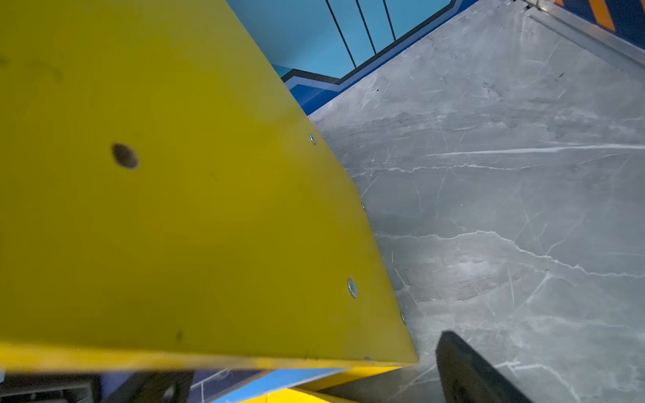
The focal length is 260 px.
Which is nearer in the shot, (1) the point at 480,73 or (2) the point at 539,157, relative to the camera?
(2) the point at 539,157

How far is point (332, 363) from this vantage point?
10.4 centimetres

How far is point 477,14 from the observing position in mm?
384

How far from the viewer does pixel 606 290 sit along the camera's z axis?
0.677 ft

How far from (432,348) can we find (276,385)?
6.33 inches

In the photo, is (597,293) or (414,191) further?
(414,191)

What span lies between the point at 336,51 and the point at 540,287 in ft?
1.28

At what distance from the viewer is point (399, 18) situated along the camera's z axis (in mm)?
402

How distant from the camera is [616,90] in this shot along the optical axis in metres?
0.26

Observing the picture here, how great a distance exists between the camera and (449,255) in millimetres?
268

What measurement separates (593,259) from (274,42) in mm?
434

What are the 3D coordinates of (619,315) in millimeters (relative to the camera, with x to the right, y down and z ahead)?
(218, 78, 198)

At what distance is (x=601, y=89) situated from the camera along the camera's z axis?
10.45 inches

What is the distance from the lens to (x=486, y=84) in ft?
1.08

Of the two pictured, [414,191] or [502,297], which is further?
[414,191]

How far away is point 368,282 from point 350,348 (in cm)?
8.1

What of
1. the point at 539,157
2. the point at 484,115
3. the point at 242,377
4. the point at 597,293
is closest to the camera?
the point at 242,377

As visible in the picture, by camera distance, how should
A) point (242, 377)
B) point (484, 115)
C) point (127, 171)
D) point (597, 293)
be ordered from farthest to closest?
1. point (484, 115)
2. point (597, 293)
3. point (242, 377)
4. point (127, 171)

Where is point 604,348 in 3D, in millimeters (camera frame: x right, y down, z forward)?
(203, 99, 195)

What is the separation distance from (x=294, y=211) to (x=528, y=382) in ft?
0.74

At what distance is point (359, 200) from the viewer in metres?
0.33

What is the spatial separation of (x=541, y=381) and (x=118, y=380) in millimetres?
294

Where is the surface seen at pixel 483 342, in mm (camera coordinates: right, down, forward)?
(137, 113, 227)
